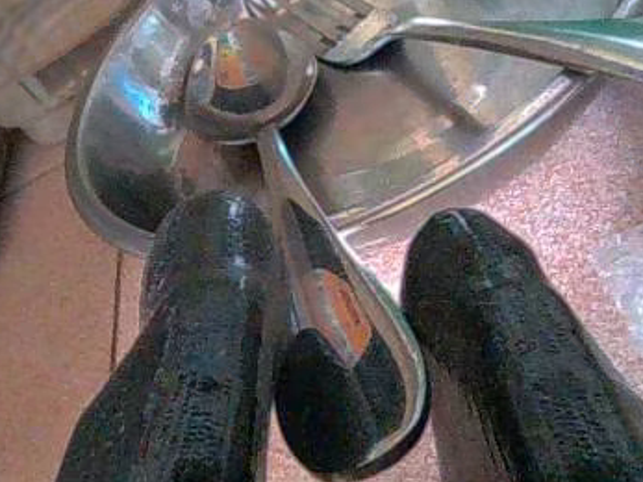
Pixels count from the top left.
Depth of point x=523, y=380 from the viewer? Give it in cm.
I'd estimate 6.7cm.
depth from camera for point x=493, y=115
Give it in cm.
Roughly 17.5cm.
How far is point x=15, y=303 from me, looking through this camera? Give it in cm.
Looks like 22.8cm.
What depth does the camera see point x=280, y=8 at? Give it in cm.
Its depth is about 23.2cm.
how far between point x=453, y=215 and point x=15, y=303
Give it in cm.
Around 17.6cm.
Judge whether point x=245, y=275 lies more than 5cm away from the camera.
yep
